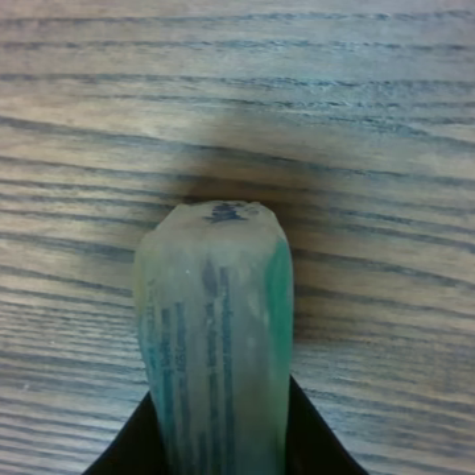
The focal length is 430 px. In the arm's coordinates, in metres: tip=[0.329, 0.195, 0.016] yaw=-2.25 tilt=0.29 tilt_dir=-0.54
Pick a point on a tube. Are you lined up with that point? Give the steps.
Tube: at (214, 330)
Going straight down, the gripper lands at: (239, 391)
Offset right in the picture ≈ -0.002 m
Offset up in the picture ≈ 0.024 m
Picture right, in the arm's axes = (cos(yaw), sin(yaw)) = (cos(-2.25), sin(-2.25)) = (-0.628, -0.778)
Picture up, in the arm's axes = (-sin(yaw), cos(yaw)) = (0.778, -0.628)
Move = offset right × picture right + offset up × picture up = -0.002 × (-0.628, -0.778) + 0.024 × (0.778, -0.628) = (0.020, -0.014) m
New position = tip + move = (0.329, 0.195) + (0.020, -0.014) = (0.349, 0.181) m
Distance to move = √(0.020² + (-0.014)²) = 0.024 m
Lined up (within 0.02 m)? 0.024 ≥ 0.02, so no
